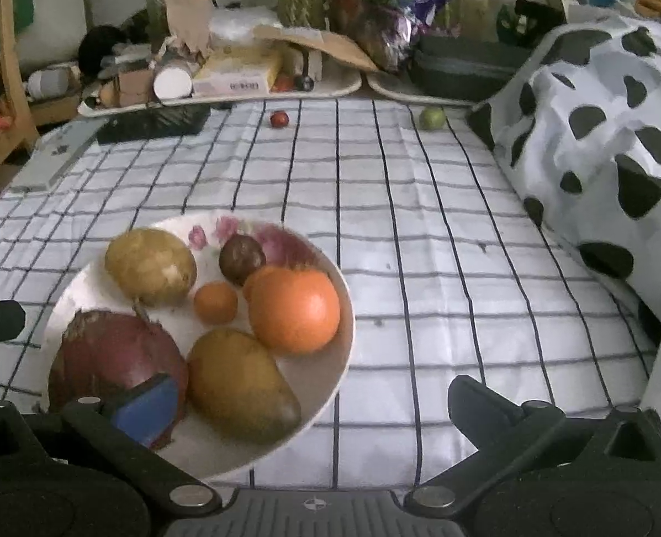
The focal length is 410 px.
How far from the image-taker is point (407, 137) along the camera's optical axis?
0.442 m

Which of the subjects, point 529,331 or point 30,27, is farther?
point 30,27

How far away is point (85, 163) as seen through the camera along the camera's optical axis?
425mm

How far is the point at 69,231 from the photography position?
338 mm

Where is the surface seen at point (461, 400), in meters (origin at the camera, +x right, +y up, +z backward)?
(0.040, -0.039, -0.116)

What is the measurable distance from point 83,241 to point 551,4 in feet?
2.354

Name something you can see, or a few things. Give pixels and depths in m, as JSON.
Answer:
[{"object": "yellow-green round fruit", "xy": [151, 267], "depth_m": 0.238}, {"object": "mango", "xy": [242, 391], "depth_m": 0.190}, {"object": "red dragon fruit", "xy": [115, 363], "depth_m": 0.160}, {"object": "dark round fruit", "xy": [242, 258], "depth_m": 0.275}, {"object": "white flowered plate", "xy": [320, 380], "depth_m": 0.214}]

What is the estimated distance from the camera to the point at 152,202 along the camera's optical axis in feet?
1.190

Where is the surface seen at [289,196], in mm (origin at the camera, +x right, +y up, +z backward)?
(-36, 64, -364)

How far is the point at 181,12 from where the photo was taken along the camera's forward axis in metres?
0.490

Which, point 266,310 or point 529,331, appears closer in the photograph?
point 266,310

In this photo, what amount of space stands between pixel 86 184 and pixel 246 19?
372 mm

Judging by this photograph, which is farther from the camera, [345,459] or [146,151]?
[146,151]

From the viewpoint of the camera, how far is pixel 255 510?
5.2 centimetres

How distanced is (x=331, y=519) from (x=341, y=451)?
0.172 m

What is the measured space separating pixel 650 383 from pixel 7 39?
1171mm

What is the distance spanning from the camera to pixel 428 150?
16.59 inches

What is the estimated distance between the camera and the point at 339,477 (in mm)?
199
